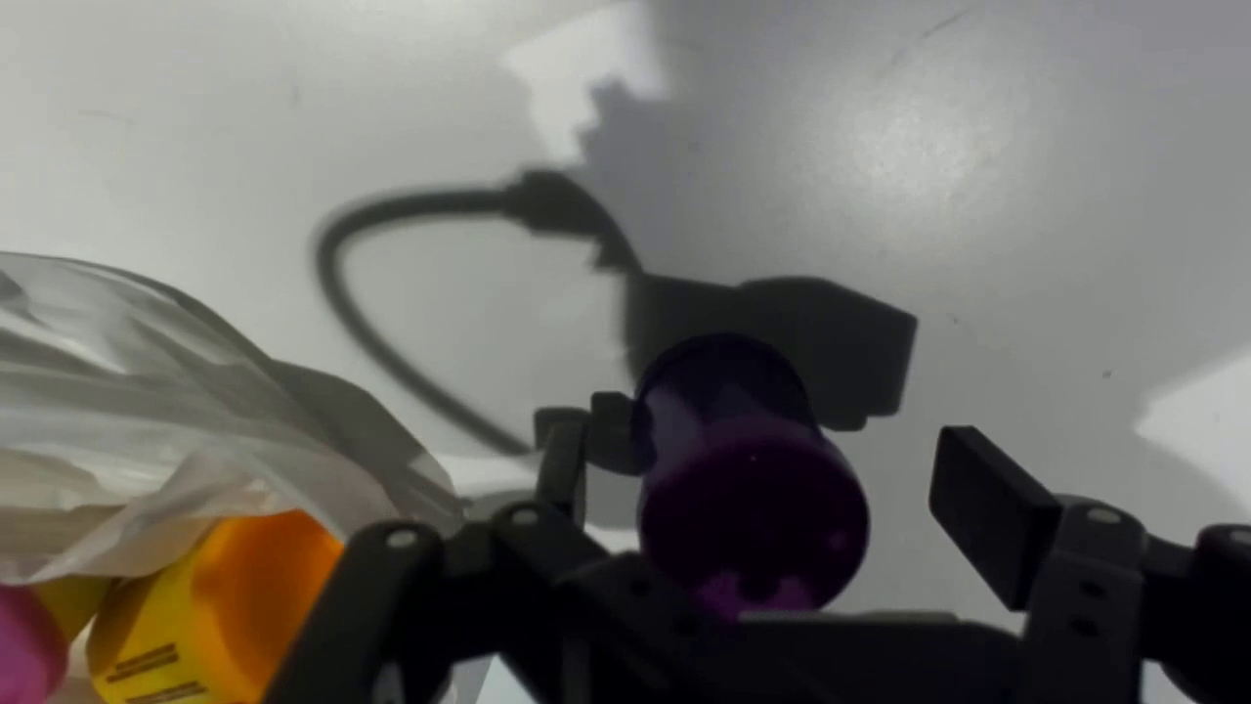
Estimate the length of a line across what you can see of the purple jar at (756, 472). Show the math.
Actual size ≈ 3.9 cm
Opposite edges: (642, 482), (849, 464)
Size in the image = √((849 − 642)² + (482 − 464)²) = 208 px
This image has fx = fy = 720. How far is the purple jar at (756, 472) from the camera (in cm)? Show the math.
Depth = focal length × actual size ÷ size in the image = 720 × 3.9 ÷ 208 = 13.5 cm
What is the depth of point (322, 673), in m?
0.084
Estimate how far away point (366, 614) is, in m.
0.093
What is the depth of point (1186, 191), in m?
0.167
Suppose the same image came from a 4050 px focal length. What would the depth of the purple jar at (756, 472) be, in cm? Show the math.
Depth = focal length × actual size ÷ size in the image = 4050 × 3.9 ÷ 208 = 75.9 cm
